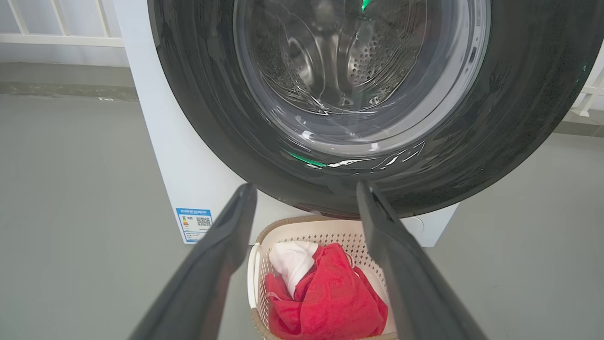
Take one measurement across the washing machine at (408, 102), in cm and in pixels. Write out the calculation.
True size ≈ 53.4 cm
Endpoints: (140, 102), (572, 102)
Apparent size = 572 - 140 = 432 px
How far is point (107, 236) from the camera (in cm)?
53.5
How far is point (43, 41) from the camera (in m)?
0.894
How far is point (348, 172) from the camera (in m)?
0.407
